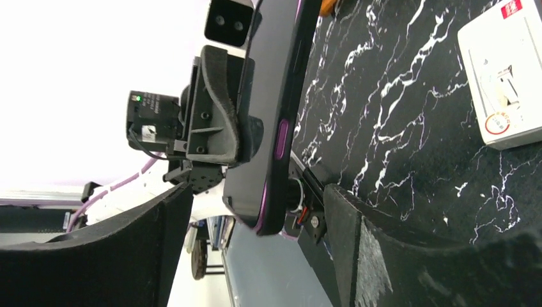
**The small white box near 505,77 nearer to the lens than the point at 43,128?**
yep

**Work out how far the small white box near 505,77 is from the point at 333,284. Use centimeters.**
Roughly 34.4 cm in a straight line.

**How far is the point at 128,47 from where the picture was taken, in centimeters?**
Looks like 59.8 cm.

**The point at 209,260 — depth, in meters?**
The camera is 2.034 m from the point at 209,260.

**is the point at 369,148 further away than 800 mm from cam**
nope

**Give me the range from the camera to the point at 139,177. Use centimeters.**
Maybe 40.6 cm.

